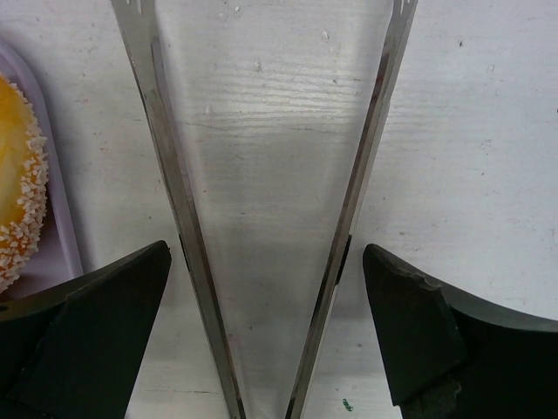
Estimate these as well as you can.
Query: Based on the image, should the gripper go left or right to retreat from the lavender tray at pixel column 55, row 265?
Result: right
Query: From the gripper, is the round bun at pixel column 23, row 170 toward the right or left edge of the image?
Result: left
Query: in the photo, does the lavender tray at pixel column 55, row 265 have to go down or up to get to the round bun at pixel column 23, row 170?
Result: up
